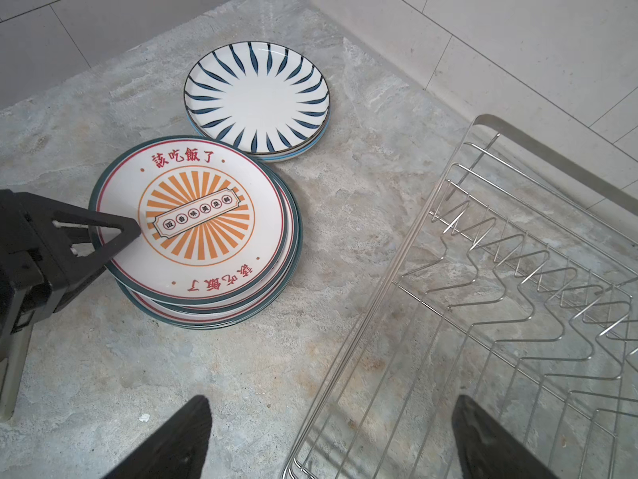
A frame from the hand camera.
Q: in the end effector's frame, how should the end effector translate to align with the dark-blue striped plate located at (257, 95)?
1) right: 0.09 m, then down: 0.11 m 2) right: 0.09 m, then up: 0.11 m 3) left: 0.09 m, then down: 0.11 m 4) left: 0.09 m, then up: 0.11 m
4)
What forward distance along the gripper's axis separates the fingertips from the dark-blue striped plate located at (257, 95)?
1) 0.19 m 2) 0.10 m 3) 0.80 m 4) 0.39 m
4)
